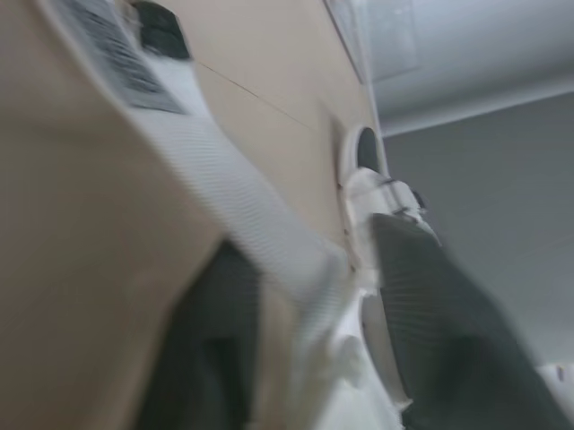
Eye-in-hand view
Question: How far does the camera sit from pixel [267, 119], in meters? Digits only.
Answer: 0.192

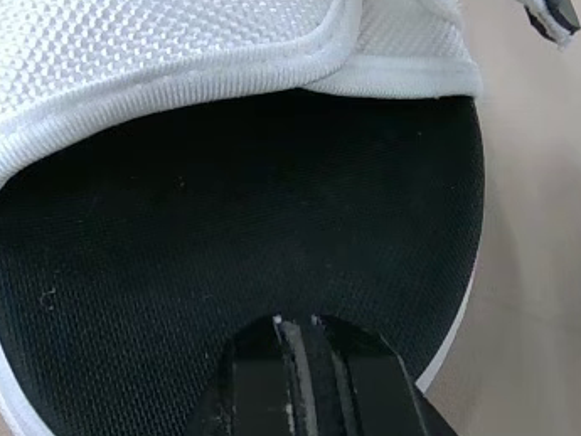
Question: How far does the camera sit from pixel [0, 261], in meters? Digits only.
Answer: 0.090

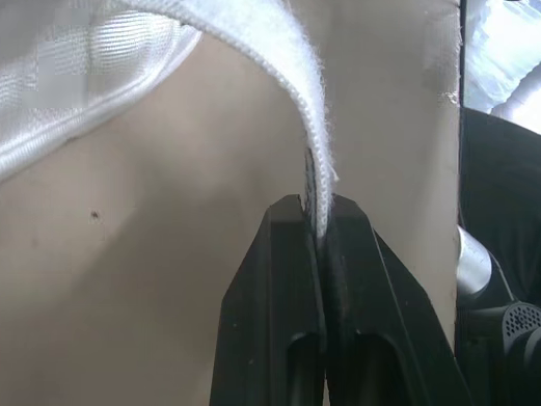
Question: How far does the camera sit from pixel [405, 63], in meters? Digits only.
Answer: 0.217

